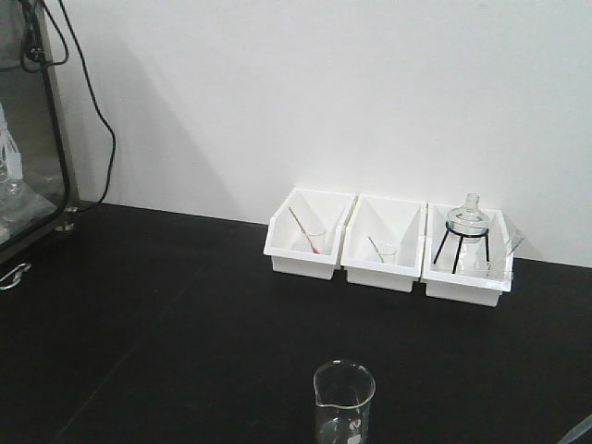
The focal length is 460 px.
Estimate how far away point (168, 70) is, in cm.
114.4
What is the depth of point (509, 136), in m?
0.967
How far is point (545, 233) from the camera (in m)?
1.011
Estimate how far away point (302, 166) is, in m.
1.130
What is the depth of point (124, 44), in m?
1.154
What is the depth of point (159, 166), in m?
1.251
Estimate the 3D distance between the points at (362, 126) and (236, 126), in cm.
31.7
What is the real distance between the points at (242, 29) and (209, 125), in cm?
24.9
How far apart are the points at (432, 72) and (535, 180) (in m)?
0.322
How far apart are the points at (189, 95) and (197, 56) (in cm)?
9.9
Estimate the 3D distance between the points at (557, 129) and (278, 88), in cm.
60.3
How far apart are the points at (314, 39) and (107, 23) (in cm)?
54.1
